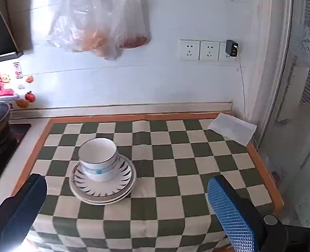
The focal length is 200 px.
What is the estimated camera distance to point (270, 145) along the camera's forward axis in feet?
2.71

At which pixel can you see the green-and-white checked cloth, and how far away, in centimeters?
[181, 158], 73.0 centimeters

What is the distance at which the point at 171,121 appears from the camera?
92.0 centimetres

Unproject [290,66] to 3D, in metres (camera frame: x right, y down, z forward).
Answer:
(0.529, -0.216, 0.633)

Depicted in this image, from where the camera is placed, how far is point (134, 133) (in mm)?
844

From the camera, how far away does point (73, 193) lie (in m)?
0.58

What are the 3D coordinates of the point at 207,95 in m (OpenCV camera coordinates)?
(0.253, -0.142, 0.956)

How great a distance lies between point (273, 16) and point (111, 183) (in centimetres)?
82.1

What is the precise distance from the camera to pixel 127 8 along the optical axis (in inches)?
24.06

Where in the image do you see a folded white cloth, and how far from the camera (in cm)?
[232, 127], 86.7 cm

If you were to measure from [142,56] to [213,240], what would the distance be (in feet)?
2.45

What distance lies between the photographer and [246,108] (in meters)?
0.90

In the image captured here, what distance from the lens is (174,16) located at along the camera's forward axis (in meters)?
0.72

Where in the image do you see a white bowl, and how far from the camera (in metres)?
(99, 158), 0.566 metres

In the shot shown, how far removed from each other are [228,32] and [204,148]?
1.630 feet

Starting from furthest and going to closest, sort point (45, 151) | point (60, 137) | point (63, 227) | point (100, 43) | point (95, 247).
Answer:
point (60, 137) → point (45, 151) → point (100, 43) → point (95, 247) → point (63, 227)

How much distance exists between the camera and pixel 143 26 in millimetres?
709

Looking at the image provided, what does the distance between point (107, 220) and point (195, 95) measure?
67.4 centimetres

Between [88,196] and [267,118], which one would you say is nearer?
[88,196]

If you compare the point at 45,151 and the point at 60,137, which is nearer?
the point at 45,151
